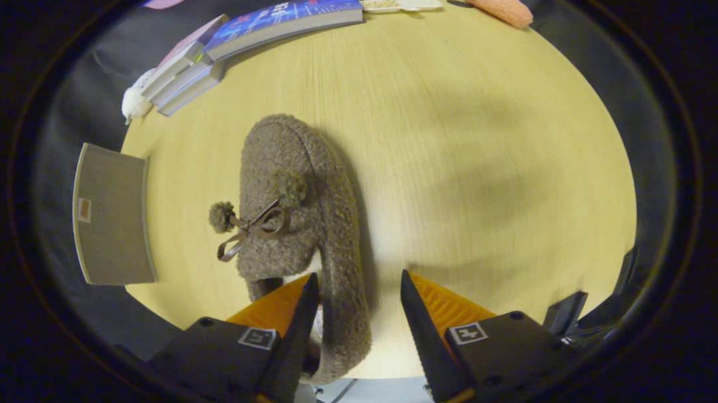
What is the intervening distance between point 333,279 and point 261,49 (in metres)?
0.419

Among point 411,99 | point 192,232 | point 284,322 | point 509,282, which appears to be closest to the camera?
point 284,322

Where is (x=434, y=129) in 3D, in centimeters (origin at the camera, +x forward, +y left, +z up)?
(18.2, -7.0, 7.6)

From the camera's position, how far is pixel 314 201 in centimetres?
13.6

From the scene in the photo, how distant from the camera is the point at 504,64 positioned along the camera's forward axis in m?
0.178

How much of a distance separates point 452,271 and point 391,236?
0.063m

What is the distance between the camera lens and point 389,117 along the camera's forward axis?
7.55 inches

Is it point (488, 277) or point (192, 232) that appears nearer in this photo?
point (488, 277)

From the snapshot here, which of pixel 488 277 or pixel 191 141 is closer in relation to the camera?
pixel 488 277

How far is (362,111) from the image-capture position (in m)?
0.198

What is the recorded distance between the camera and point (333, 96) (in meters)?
0.207

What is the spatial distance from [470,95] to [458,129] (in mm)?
56

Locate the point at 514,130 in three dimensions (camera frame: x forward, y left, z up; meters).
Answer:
(0.166, -0.157, 0.082)

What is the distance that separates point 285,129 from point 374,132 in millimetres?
83

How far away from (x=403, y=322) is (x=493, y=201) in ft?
0.476

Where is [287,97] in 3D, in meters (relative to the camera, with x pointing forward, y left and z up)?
(0.220, 0.085, 0.141)

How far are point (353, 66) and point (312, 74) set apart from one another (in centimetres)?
5.3

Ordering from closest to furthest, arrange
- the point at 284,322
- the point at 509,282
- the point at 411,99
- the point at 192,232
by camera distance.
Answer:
1. the point at 284,322
2. the point at 509,282
3. the point at 411,99
4. the point at 192,232

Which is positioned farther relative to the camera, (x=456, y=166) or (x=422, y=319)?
(x=456, y=166)

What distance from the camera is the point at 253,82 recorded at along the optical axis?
0.786 feet

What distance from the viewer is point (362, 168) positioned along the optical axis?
0.189m

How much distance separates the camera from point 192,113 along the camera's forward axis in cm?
26.4

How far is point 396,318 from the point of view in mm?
162
